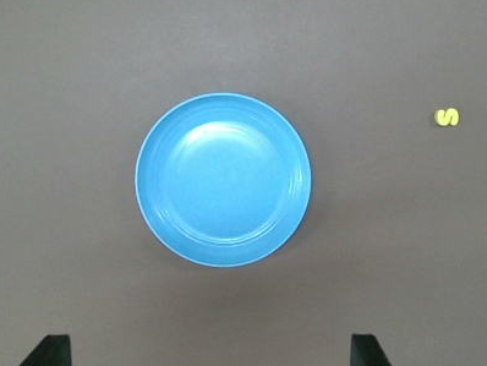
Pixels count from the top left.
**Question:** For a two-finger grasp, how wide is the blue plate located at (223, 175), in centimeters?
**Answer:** Probably around 19.6cm.

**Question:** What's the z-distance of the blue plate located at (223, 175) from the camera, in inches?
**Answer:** I'd estimate 21.6in.

